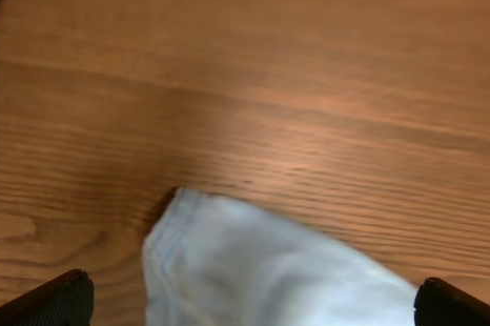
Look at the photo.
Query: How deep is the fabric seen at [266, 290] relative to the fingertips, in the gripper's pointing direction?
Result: Around 3.5 in forward.
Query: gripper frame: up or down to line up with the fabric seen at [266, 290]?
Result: Shift down.
